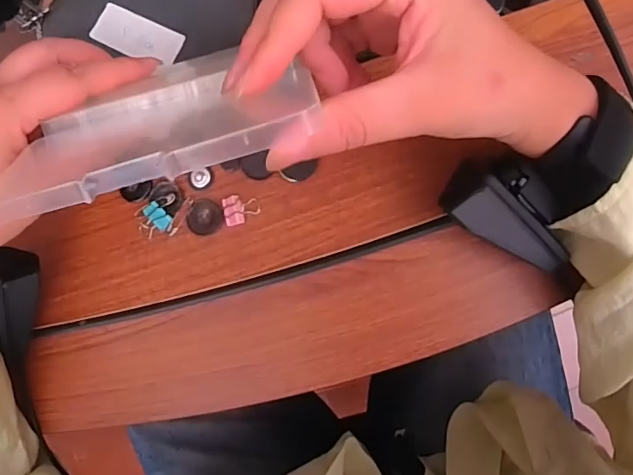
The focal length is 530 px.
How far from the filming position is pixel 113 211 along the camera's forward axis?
0.296 meters

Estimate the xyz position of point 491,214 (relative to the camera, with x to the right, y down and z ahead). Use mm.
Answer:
(80, -8, 234)

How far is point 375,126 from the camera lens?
175 millimetres

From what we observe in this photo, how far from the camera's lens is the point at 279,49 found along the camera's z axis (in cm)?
16.9

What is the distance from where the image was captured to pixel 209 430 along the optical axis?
1.501 ft

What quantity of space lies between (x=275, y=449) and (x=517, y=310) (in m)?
0.279

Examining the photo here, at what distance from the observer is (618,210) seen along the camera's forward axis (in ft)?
0.649

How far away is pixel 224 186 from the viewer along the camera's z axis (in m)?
0.290

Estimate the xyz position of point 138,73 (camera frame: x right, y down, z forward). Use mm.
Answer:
(-86, -78, 235)

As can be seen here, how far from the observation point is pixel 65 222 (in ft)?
0.973

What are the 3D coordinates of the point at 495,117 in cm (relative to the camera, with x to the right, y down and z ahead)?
(6.8, -4.2, 18.6)

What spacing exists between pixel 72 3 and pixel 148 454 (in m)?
0.407

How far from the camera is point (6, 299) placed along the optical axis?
0.246m

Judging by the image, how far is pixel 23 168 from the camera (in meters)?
0.208
